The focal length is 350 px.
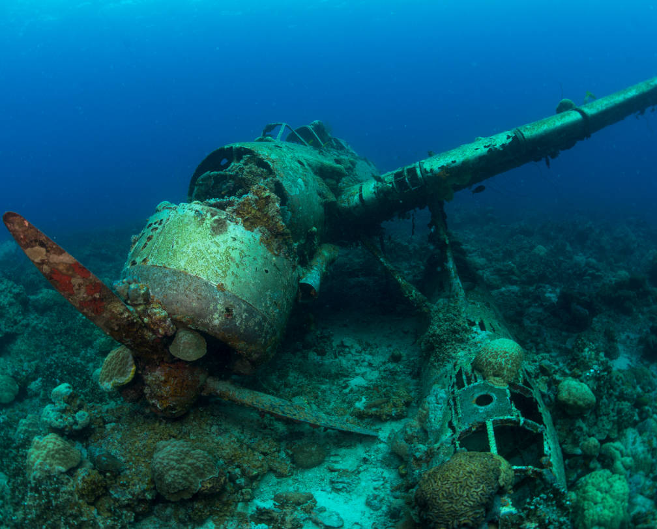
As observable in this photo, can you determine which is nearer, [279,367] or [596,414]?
[596,414]

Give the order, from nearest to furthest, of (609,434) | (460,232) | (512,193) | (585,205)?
(609,434) → (460,232) → (585,205) → (512,193)

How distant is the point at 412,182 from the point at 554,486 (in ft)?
20.1

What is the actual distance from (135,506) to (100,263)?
17331 mm

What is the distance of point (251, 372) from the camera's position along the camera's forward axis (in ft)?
16.1

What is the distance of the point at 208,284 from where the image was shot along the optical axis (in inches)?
171

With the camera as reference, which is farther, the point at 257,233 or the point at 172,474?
the point at 257,233

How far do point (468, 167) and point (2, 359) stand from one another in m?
11.6

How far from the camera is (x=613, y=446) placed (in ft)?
13.2

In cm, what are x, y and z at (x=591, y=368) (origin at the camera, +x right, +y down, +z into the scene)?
(370, 146, 495)

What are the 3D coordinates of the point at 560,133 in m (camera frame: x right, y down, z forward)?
(5.48, -3.10, 8.31)

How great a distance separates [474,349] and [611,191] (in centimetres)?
4730

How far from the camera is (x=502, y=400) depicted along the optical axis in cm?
403

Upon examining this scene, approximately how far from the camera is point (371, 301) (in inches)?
373

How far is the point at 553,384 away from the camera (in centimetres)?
477

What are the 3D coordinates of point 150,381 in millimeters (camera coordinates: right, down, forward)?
(-2201, 1450, 4359)

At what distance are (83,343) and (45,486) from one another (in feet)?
19.9

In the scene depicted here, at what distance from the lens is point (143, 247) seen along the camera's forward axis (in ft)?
15.9

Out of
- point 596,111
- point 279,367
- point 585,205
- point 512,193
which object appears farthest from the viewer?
point 512,193

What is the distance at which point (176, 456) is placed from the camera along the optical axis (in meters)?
3.79

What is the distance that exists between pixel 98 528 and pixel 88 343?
641 centimetres

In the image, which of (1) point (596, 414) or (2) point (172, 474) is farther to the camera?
(1) point (596, 414)

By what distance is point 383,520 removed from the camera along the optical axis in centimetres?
374
